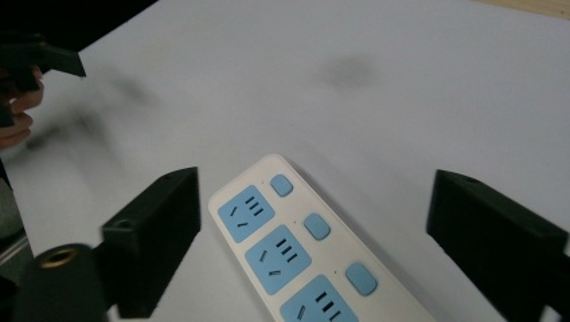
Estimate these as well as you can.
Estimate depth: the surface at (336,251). About 0.18 m from the camera.
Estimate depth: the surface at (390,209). About 0.21 m from the camera.
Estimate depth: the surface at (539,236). About 0.06 m from the camera.
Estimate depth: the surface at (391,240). About 0.20 m from the camera.
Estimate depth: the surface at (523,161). About 0.21 m from the camera.
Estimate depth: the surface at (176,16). About 0.47 m from the camera.
